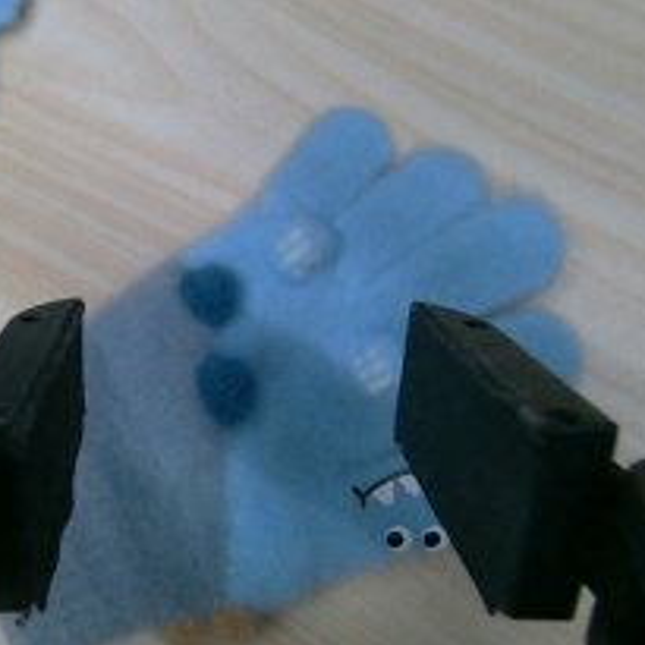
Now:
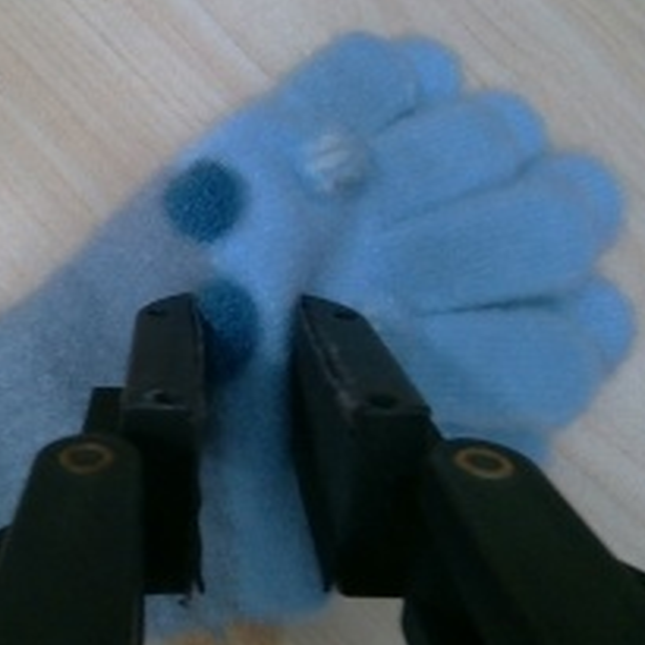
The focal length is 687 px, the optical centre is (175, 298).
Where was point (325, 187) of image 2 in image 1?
moved
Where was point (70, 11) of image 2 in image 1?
out of view
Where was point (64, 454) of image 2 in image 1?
on the gripper
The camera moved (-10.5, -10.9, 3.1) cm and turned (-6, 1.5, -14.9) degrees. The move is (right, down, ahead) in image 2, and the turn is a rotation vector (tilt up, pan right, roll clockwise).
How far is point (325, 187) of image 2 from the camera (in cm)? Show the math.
Match in image 1: it moved, so can't triangulate
Estimated depth ≈ 10.5 cm
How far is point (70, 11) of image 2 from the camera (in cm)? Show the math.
Match in image 1: out of view, so can't triangulate
Estimated depth ≈ 14.7 cm
